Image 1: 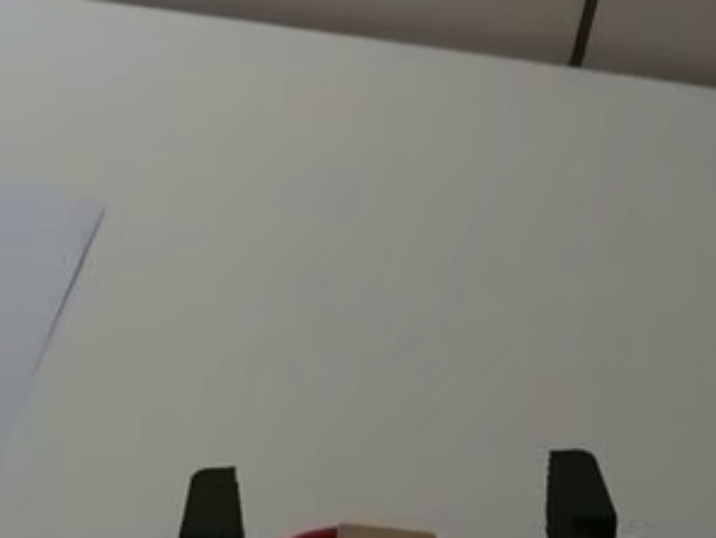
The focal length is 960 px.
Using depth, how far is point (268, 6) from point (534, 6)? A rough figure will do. About 99 millimeters
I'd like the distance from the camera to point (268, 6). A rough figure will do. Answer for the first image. About 359 millimeters
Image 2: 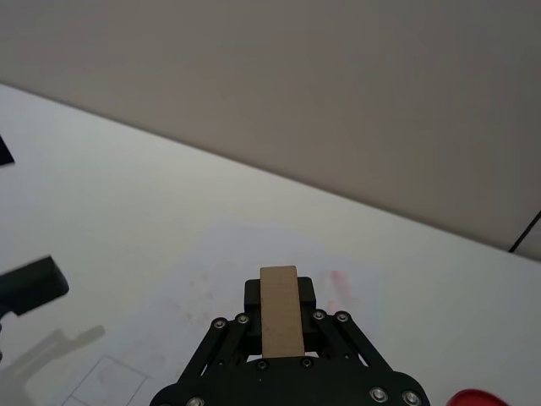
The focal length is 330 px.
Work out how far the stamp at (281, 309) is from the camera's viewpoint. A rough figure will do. About 152 millimeters
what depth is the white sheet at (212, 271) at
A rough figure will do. About 335 millimeters
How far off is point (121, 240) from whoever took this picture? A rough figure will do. About 353 millimeters
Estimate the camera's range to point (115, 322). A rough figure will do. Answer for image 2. About 283 millimeters
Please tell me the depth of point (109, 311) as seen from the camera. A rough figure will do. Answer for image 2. About 290 millimeters
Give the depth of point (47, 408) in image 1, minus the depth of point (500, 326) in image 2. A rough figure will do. -76 millimeters
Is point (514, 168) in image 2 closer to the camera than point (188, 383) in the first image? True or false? False
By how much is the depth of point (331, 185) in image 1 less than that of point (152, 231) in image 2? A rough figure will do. 68 millimeters
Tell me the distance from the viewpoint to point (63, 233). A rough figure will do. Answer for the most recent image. About 353 millimeters
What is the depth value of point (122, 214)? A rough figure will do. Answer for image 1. About 285 millimeters
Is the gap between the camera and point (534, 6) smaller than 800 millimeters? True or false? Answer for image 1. True
